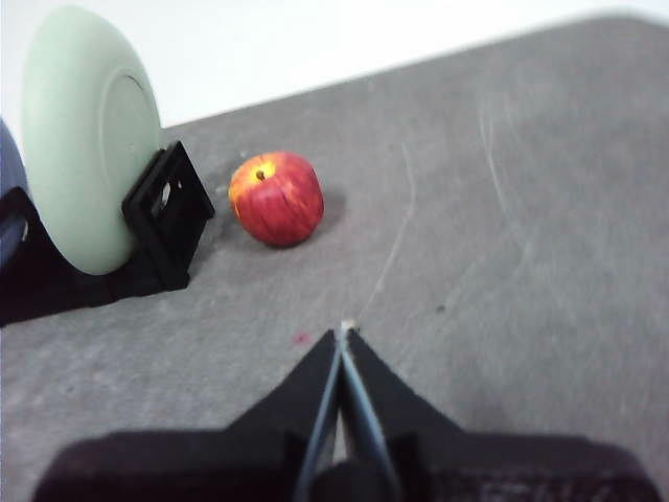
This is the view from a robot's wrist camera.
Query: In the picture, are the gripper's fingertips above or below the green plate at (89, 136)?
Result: below
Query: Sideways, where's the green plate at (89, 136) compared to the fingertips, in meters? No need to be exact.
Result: 0.16 left
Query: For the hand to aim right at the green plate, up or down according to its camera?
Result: up
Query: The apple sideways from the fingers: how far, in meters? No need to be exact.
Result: 0.05 left
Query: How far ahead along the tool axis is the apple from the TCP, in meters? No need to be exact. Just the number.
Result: 0.22
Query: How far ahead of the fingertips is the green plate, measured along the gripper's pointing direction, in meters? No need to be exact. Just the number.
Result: 0.19
